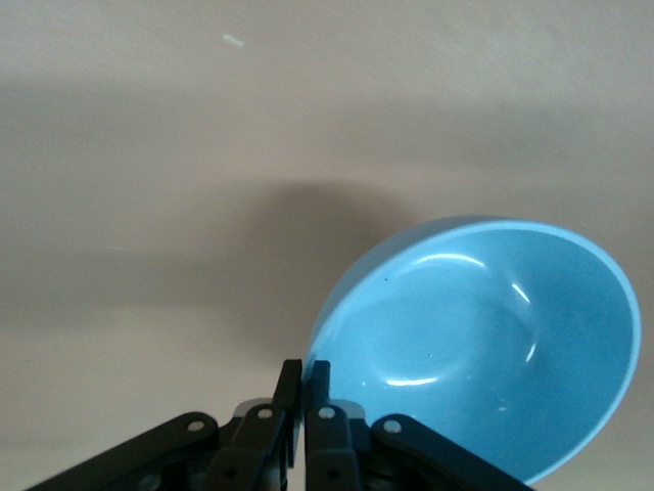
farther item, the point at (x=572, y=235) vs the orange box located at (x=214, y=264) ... Orange box not visible.
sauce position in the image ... Not in the image.
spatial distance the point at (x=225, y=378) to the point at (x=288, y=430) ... 16.4 centimeters.
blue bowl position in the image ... (x=491, y=348)
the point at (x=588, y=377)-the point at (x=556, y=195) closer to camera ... The point at (x=588, y=377).
